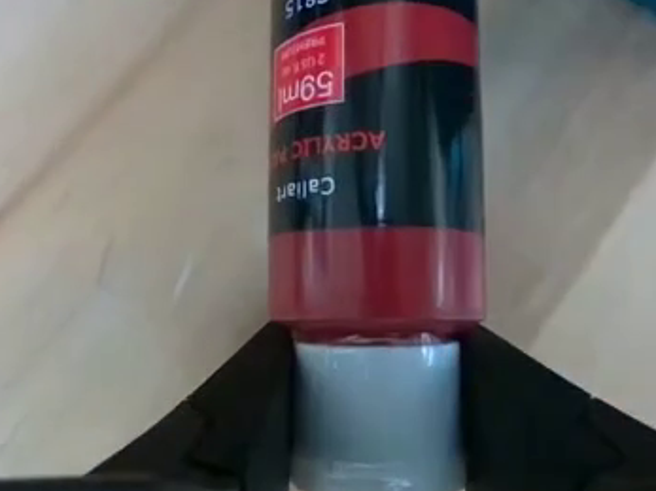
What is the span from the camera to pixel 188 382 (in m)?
0.111

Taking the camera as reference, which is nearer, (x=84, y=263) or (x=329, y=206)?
(x=329, y=206)

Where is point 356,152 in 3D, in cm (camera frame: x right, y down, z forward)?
(0.4, -1.3, 8.5)

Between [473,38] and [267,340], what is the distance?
5.6cm

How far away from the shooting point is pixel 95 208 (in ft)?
0.375

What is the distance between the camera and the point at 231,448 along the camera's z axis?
63mm

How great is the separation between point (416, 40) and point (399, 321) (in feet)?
0.129

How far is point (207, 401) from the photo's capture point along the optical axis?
0.074m

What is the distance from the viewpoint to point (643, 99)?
4.73 inches

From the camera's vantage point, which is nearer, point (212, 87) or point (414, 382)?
point (414, 382)

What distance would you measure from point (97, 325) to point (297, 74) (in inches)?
2.33

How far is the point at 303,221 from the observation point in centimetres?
8.8

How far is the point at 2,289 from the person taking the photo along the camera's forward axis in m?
0.112

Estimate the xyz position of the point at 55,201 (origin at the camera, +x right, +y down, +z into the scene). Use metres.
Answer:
(-0.051, -0.008, 0.114)

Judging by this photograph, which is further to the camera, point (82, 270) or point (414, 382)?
point (82, 270)

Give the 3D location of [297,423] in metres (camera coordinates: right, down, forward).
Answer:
(-0.005, 0.027, 0.092)

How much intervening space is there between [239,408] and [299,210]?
30 mm

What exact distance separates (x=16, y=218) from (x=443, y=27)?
83 mm

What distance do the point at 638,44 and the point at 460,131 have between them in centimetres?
5.8

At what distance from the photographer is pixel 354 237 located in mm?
85

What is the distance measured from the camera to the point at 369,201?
8.5 centimetres
